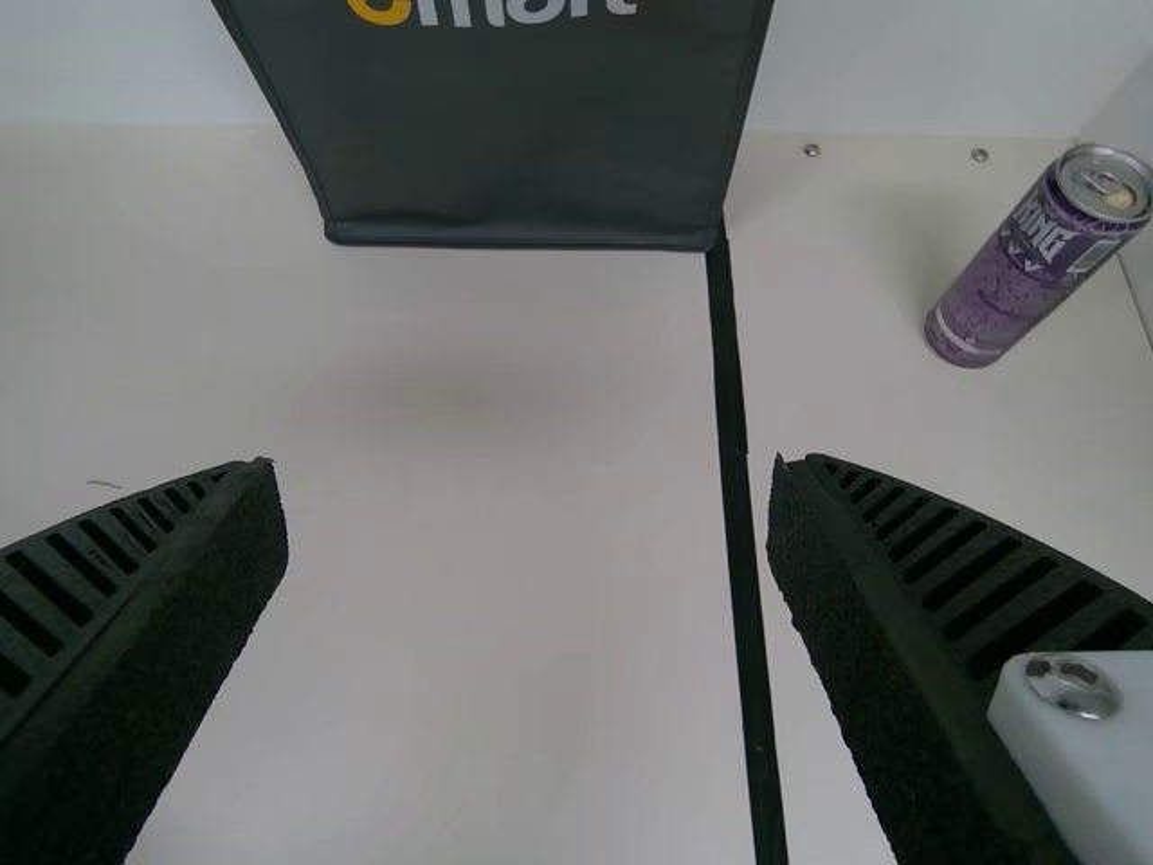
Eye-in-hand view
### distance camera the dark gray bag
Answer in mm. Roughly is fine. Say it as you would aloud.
Four hundred forty-four millimetres

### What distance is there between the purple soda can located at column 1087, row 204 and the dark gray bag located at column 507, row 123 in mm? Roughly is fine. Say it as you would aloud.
Three hundred thirty millimetres

